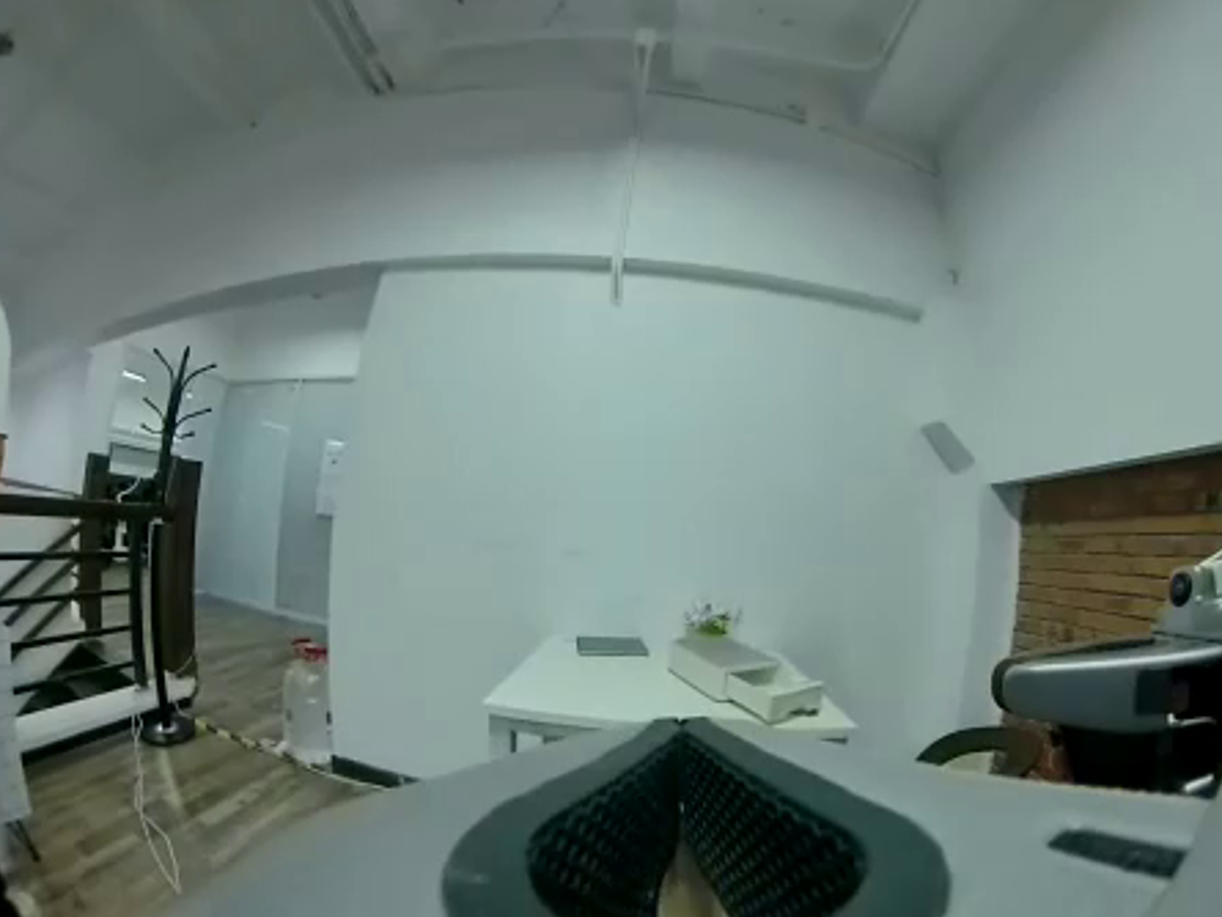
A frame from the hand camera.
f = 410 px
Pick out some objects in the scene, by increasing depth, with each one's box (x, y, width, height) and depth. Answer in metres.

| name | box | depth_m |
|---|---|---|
| small potted plant | [684, 601, 57, 36] | 1.249 |
| clear plastic water jug | [283, 640, 49, 126] | 1.373 |

